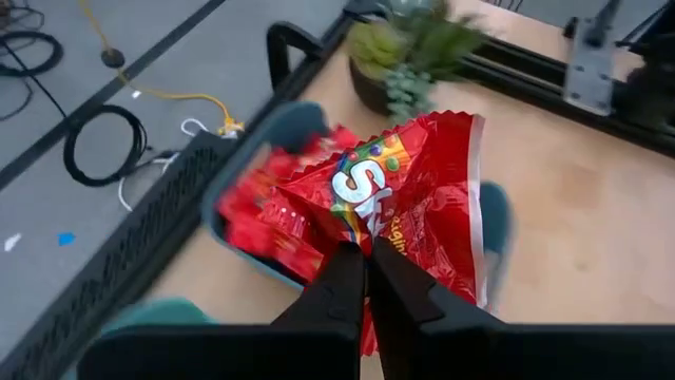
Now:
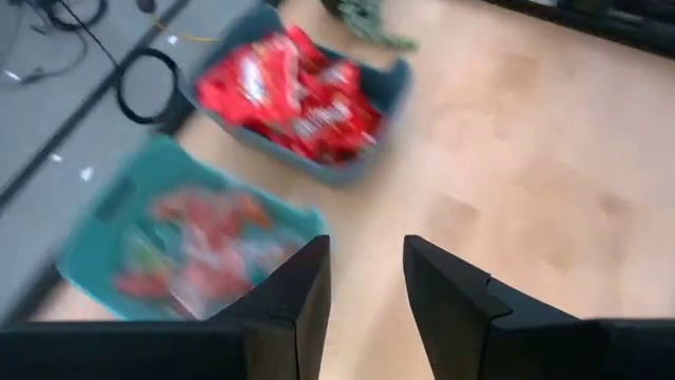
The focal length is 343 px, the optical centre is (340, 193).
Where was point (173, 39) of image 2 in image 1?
[137, 93]
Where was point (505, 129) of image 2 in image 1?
[586, 259]
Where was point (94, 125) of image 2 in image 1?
[30, 184]
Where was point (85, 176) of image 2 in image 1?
[9, 245]
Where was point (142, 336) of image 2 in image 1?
on the gripper
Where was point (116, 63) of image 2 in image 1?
[66, 116]
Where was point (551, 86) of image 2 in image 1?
[620, 206]
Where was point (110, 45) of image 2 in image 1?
[60, 96]
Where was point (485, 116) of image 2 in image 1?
[560, 243]
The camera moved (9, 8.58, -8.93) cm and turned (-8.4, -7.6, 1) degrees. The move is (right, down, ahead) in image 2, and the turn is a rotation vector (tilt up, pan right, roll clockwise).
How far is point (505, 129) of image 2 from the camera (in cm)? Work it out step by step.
In image 1: (586, 259)
Lens distortion: small
Without the rotation = (586, 259) rotated by (8.4, 7.6, -1) degrees = (658, 207)
Shift in x = 658 − 505 = 153 px
Pixels from centre = 658 − 340 = 318 px
Depth = (focal length × move right − pixels from centre × move ahead) / shift = (343 × 9 − 318 × (-8.93)) / 153 = (3087 − (-2839.74)) / 153 = 5926.74 / 153 = 38.7 cm
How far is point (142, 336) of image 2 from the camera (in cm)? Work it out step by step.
In image 1: it moves with the camera, so can't triangulate
Depth ≈ 3.5 cm
